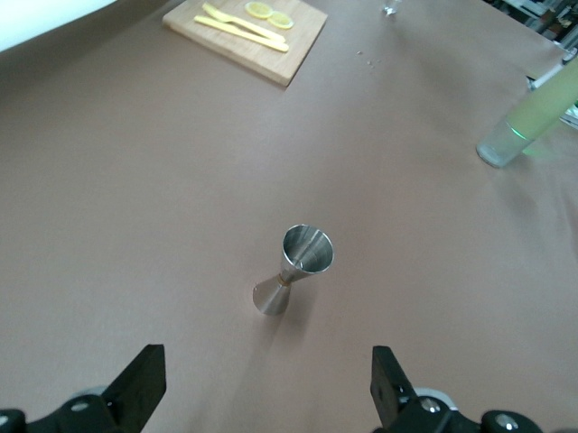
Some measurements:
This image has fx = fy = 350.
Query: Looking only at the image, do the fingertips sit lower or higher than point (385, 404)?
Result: In the image, the fingertips appear higher than point (385, 404).
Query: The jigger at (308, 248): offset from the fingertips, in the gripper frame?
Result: Shift 1.0 in right, 0.9 in up and 6.3 in forward.
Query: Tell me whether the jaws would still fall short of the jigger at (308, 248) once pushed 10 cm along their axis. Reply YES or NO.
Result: YES
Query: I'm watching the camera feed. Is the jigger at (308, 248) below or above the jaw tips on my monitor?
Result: In the 2D image, the jigger at (308, 248) is above the jaw tips.
